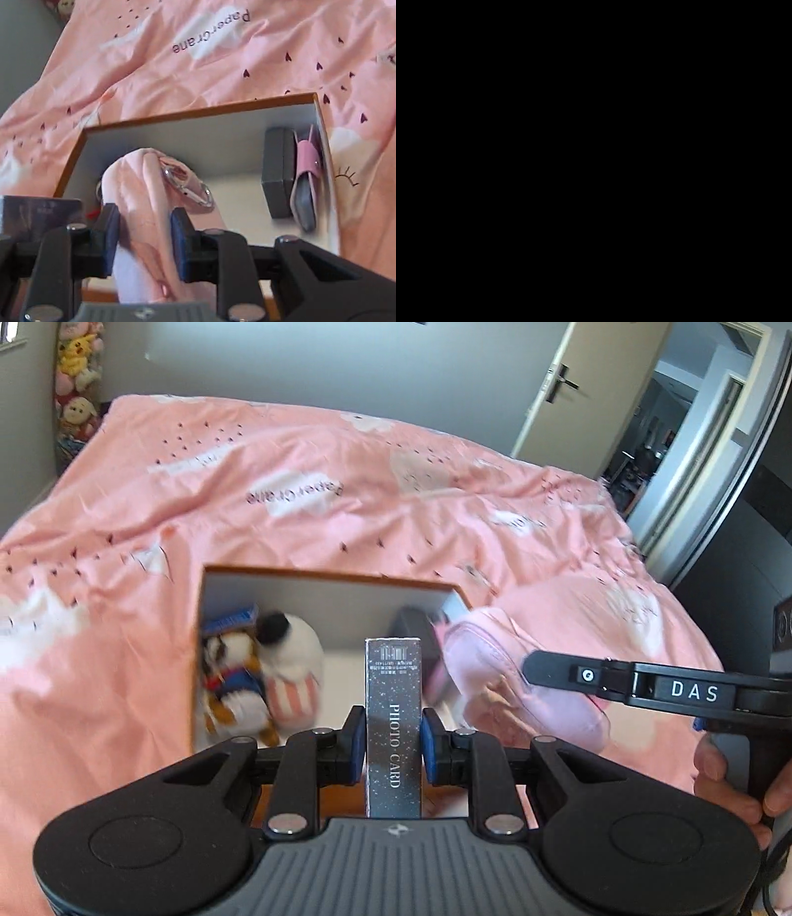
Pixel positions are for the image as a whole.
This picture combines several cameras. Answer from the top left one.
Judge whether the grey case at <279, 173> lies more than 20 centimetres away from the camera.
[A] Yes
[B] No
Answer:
[A]
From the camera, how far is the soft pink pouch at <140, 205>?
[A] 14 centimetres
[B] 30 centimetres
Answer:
[A]
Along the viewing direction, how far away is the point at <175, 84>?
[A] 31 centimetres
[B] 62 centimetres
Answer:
[B]
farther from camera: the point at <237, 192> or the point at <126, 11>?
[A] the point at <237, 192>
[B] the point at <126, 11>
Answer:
[B]
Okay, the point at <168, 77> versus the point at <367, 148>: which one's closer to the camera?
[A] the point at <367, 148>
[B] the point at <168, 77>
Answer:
[A]
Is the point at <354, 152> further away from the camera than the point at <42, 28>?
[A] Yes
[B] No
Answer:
[B]
